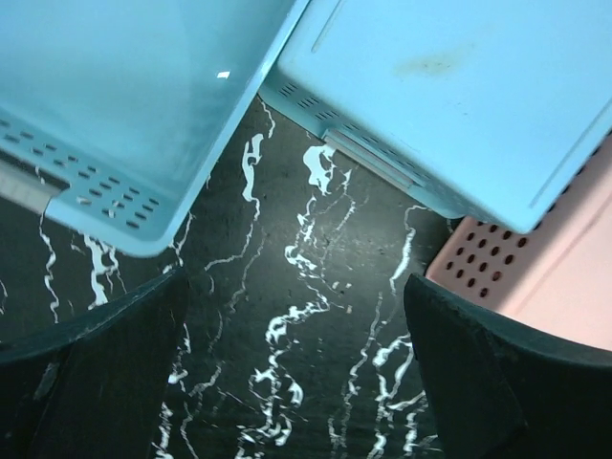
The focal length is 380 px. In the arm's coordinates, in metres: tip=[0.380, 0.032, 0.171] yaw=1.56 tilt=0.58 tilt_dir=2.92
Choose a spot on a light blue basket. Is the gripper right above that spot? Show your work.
Light blue basket: at (126, 96)
Spot straight below the gripper: (271, 197)
Offset right in the picture ≈ -0.100 m
Offset up in the picture ≈ 0.075 m
Picture right, in the arm's axes = (cos(yaw), sin(yaw)) = (cos(1.56), sin(1.56)) = (0.011, 1.000)
Picture up, in the arm's axes = (-sin(yaw), cos(yaw)) = (-1.000, 0.011)
Move = offset right × picture right + offset up × picture up = -0.100 × (0.011, 1.000) + 0.075 × (-1.000, 0.011) = (-0.076, -0.099) m
Goal = tip + move = (0.380, 0.032) + (-0.076, -0.099) = (0.304, -0.067) m
Length of the move = √((-0.076)² + (-0.099)²) = 0.125 m
Lined up (within 0.02 m)? 0.125 ≥ 0.02, so no
